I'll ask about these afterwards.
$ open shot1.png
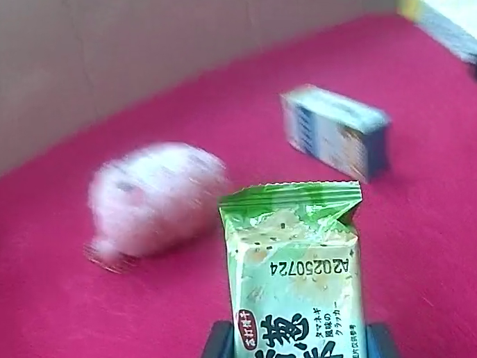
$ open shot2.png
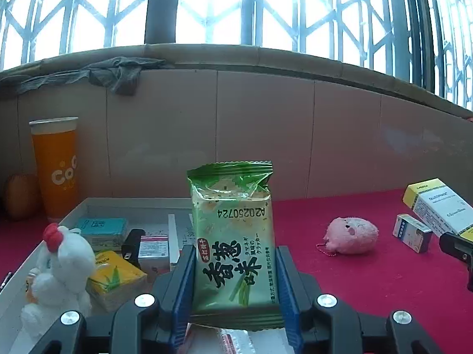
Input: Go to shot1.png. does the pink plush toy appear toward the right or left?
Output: left
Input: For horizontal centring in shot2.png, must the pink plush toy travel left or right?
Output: left
